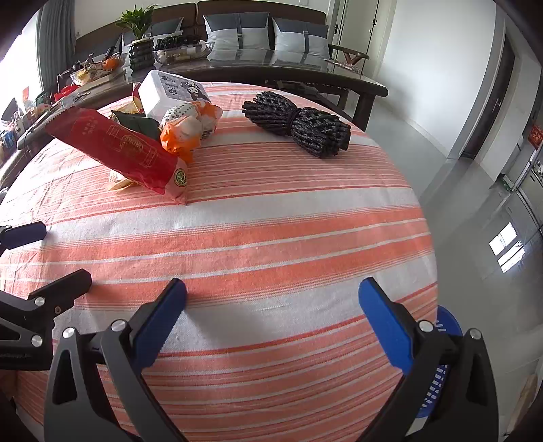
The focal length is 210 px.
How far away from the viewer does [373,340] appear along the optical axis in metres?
0.102

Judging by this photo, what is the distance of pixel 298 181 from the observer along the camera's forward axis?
18.4 centimetres

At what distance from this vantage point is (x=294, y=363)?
0.093 meters

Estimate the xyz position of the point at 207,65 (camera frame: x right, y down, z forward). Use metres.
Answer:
(-0.175, -0.440, 0.432)

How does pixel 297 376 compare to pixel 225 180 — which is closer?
pixel 297 376

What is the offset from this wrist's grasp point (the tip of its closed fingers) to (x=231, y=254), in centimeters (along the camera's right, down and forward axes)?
(-2.6, -1.8, 0.3)

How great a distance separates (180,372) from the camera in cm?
8.2

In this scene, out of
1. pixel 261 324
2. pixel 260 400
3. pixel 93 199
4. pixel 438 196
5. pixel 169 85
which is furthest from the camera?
pixel 438 196

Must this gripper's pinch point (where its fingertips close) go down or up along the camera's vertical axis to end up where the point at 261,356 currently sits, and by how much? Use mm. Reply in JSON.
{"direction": "down", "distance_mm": 32}

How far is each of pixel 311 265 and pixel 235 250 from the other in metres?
0.050

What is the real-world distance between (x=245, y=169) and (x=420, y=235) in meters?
0.177

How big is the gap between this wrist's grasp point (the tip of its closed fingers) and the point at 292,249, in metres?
0.026

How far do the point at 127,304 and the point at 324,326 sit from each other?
11.9 cm

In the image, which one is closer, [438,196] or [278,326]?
[278,326]

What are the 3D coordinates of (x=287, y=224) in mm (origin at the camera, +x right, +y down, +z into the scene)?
(12, 0, 152)

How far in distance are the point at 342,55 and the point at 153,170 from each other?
241.8 cm

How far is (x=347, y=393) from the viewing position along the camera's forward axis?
3.20 inches

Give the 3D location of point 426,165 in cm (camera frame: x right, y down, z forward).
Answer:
(125.8, -47.9, 129.3)

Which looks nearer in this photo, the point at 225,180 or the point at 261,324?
the point at 261,324

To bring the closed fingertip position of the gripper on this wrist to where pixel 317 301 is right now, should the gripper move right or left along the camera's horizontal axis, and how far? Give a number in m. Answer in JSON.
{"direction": "right", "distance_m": 0.026}

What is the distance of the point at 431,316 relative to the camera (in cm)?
11.1

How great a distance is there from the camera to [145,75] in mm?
402

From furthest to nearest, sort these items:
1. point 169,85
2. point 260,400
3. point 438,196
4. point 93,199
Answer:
point 438,196 → point 169,85 → point 93,199 → point 260,400

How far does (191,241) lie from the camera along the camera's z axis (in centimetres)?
13.4

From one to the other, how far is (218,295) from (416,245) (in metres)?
0.166

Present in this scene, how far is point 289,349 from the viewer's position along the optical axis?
0.098m

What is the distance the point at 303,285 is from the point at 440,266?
3.190ft
